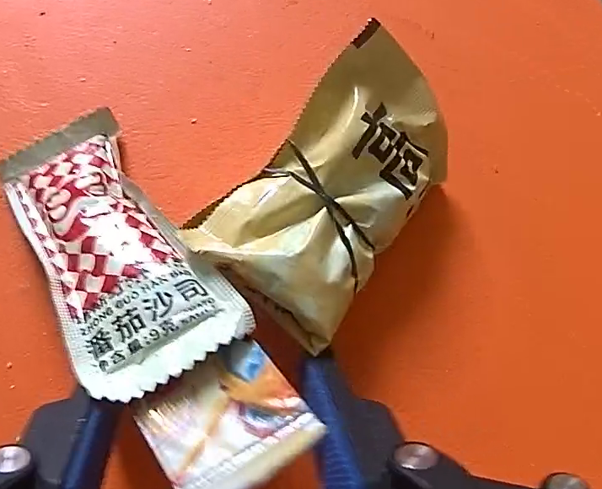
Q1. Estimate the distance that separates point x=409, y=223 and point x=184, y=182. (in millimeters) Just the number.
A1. 60

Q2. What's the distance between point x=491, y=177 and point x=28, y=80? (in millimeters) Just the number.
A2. 140

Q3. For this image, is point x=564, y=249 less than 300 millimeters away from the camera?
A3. yep

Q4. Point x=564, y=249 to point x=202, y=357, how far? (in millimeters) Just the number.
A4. 111

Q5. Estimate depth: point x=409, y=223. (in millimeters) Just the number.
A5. 137

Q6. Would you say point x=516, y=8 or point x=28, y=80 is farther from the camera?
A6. point x=516, y=8

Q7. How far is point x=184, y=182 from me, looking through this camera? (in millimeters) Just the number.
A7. 132

